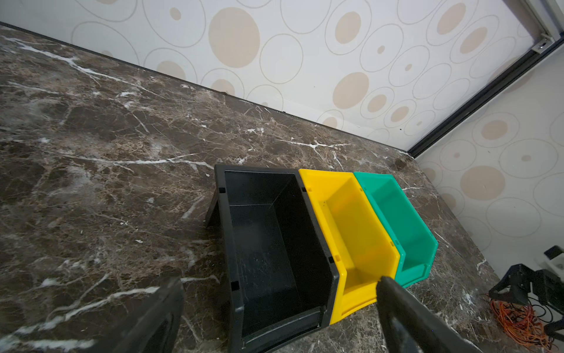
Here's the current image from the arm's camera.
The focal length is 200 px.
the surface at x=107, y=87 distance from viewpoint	32.3 centimetres
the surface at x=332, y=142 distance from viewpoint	54.5 centimetres
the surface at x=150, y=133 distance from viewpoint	30.8 centimetres
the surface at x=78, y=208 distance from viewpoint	21.5 centimetres
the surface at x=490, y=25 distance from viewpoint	48.7 centimetres
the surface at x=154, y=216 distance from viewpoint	24.4 centimetres
